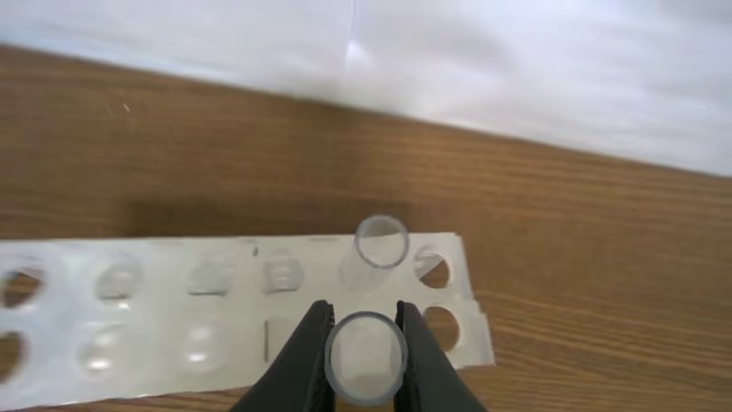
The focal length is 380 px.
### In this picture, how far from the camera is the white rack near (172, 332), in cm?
13.7 cm

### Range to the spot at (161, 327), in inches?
5.4 in

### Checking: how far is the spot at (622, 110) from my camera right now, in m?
0.281 m

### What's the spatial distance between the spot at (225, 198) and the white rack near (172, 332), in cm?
12.5 cm

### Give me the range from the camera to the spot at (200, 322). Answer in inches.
5.5 in

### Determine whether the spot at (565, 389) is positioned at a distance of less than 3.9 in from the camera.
No

